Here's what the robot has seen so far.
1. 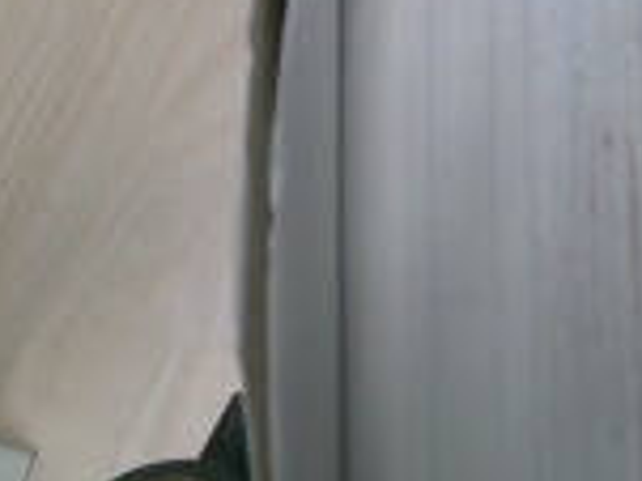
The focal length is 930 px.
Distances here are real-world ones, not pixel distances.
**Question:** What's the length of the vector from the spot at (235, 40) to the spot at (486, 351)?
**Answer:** Around 9.1 inches

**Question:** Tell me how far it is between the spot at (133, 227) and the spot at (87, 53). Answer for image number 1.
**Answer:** Around 2.1 inches

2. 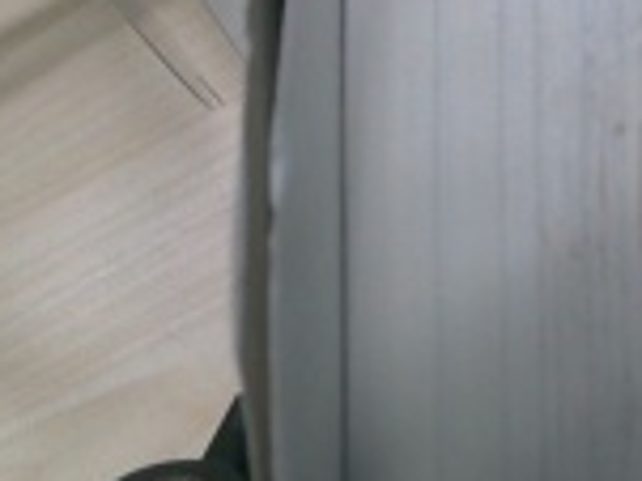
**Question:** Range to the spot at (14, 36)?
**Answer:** Around 12.1 inches

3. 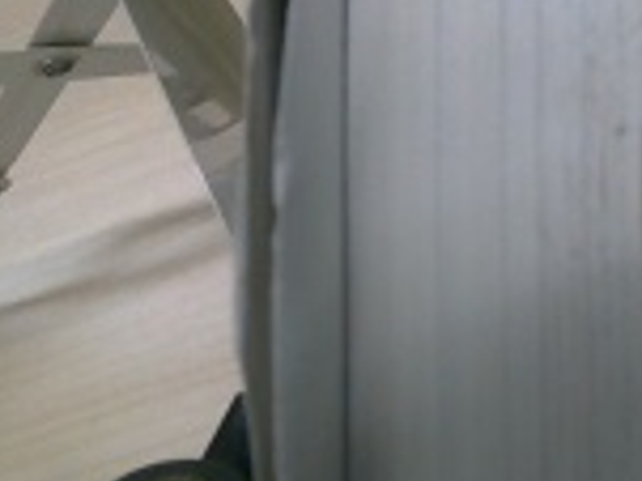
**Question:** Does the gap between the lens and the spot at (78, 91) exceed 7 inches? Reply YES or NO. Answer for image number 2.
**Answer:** YES

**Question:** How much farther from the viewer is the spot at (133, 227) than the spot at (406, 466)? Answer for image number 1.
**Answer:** Around 8.3 inches

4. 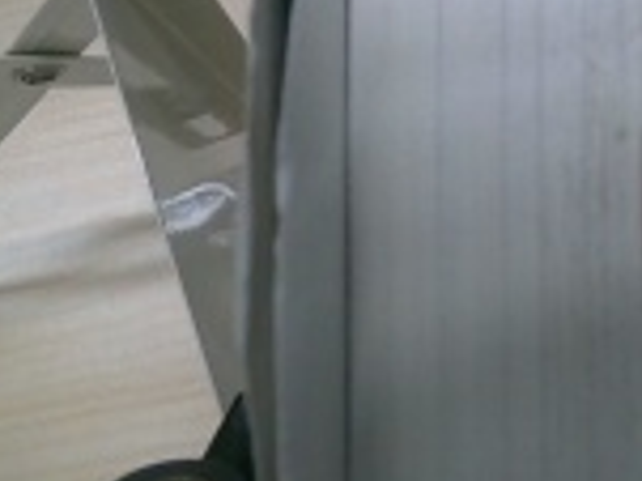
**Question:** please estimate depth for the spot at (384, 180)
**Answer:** Around 2.5 inches

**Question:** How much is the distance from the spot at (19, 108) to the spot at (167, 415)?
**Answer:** Around 4.3 inches

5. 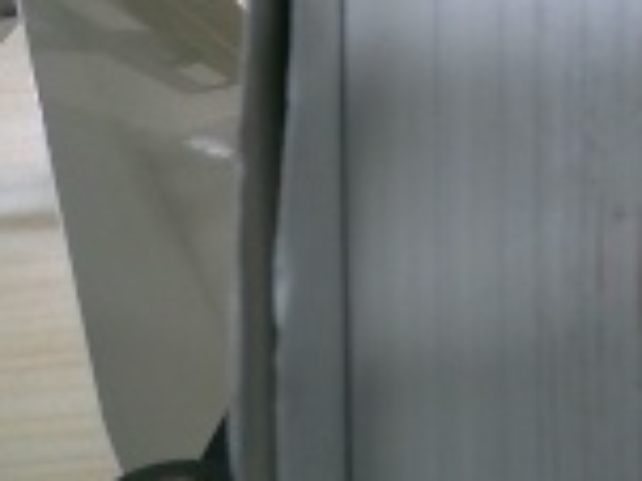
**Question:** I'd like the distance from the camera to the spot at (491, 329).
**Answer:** Around 2.4 inches

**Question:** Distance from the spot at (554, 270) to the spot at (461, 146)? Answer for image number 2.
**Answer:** Around 0.4 inches

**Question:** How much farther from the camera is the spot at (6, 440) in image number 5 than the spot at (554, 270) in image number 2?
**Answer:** 8.4 inches

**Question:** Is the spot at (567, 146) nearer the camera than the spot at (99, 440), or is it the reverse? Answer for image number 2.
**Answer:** The spot at (567, 146)

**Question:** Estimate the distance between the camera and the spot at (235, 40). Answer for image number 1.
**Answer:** Around 11.1 inches

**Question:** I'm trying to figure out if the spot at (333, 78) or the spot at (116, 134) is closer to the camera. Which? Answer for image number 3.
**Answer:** The spot at (333, 78)

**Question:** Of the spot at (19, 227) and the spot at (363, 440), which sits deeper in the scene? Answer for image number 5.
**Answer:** The spot at (19, 227)

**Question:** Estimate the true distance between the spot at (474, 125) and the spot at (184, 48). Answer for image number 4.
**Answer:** Around 4.6 inches

